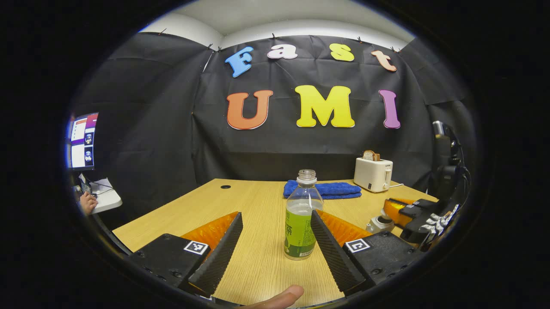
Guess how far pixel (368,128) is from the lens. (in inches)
About 23.9 in from the camera.
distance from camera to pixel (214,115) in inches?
29.0 in from the camera.
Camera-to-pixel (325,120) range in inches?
About 25.0 in.
